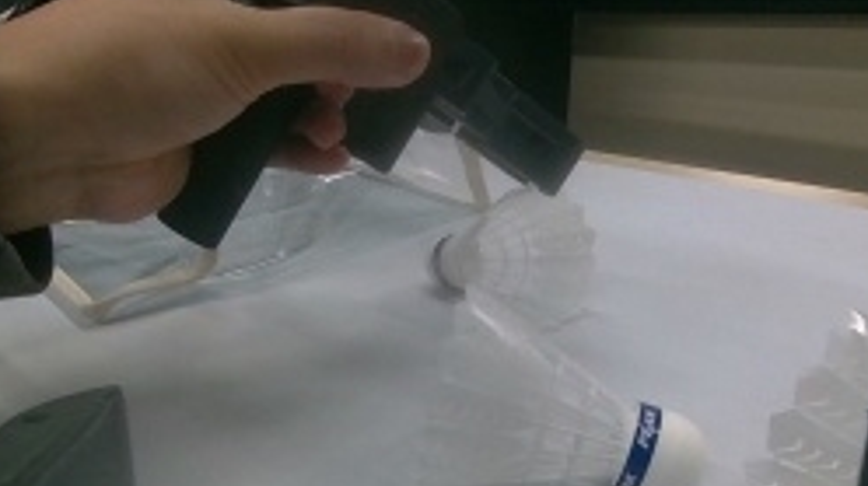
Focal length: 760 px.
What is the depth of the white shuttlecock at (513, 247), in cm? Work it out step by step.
Physical size ≈ 5.8 cm
Edges: (467, 229), (588, 276)
Size in the image = √((588 - 467)² + (276 - 229)²) = 130 px
Depth = focal length × physical size / size in the image = 760 × 5.8 / 130 = 33.9 cm
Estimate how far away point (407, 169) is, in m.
0.50
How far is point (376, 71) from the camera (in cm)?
21.8
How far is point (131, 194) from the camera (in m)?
0.23
